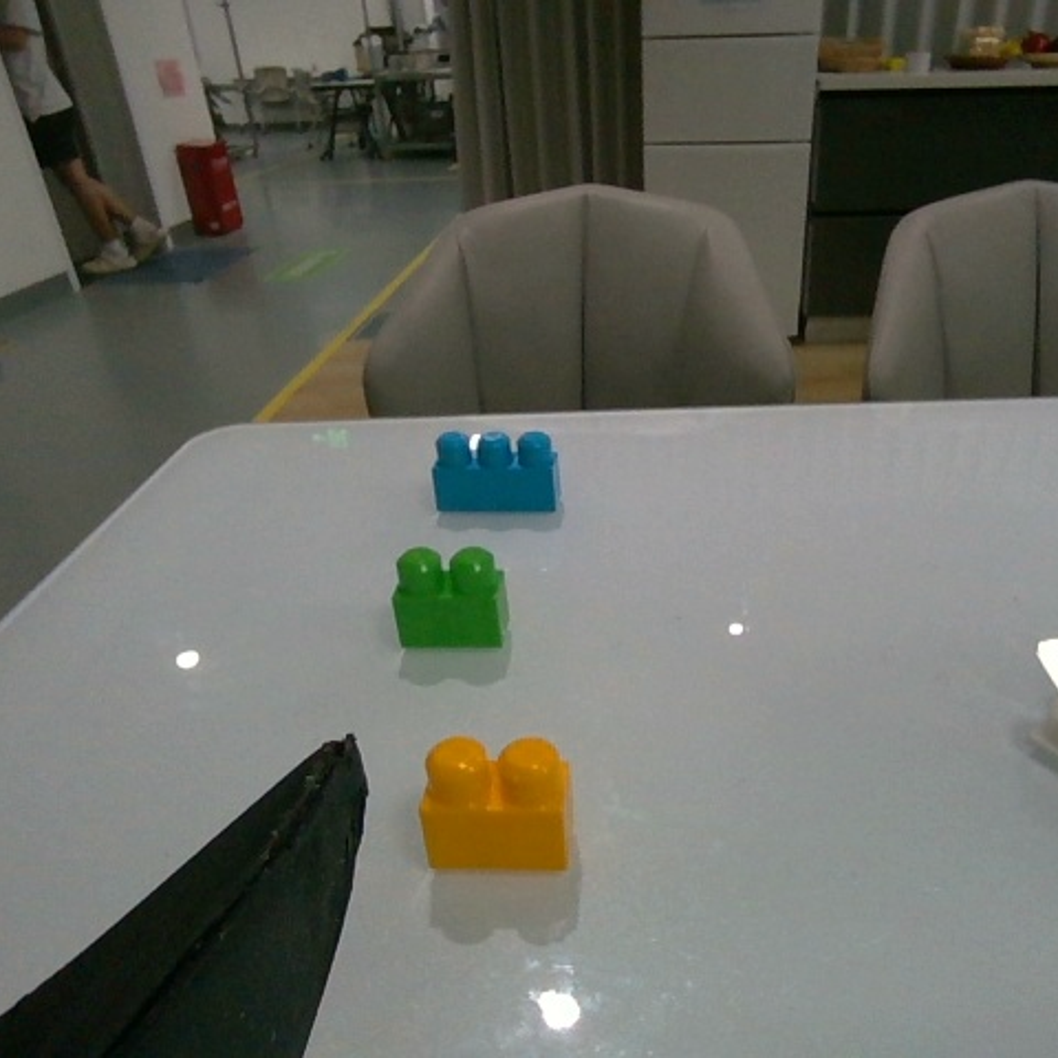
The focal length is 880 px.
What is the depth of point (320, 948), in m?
0.088
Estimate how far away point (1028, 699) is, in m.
0.490
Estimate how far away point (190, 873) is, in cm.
7.6
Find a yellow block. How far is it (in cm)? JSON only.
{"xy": [497, 803], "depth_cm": 38.8}
